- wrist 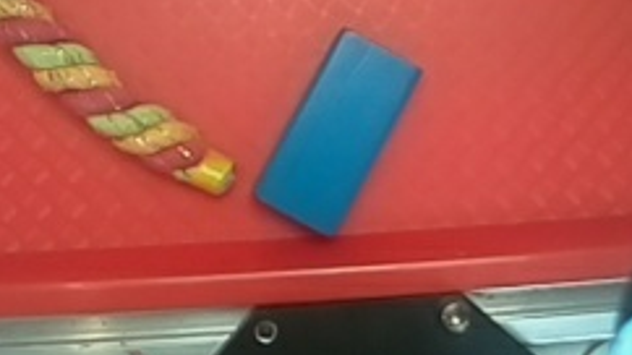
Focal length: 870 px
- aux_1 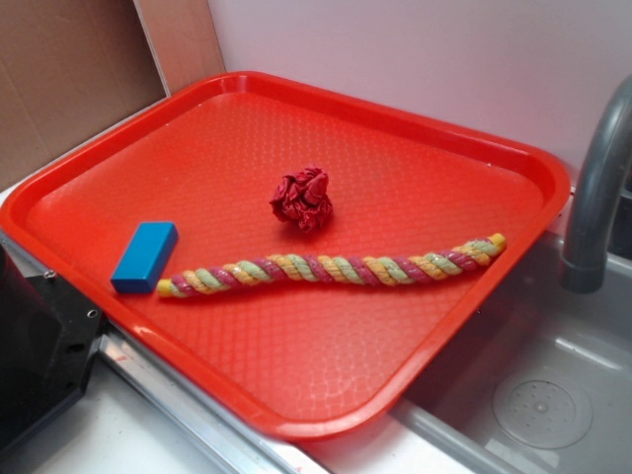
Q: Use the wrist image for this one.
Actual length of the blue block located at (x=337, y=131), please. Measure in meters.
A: About 0.061 metres.
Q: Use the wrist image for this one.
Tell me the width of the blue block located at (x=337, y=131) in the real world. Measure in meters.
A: I'd say 0.030 metres.
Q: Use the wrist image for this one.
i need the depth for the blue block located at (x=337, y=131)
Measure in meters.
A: Approximately 0.270 metres.
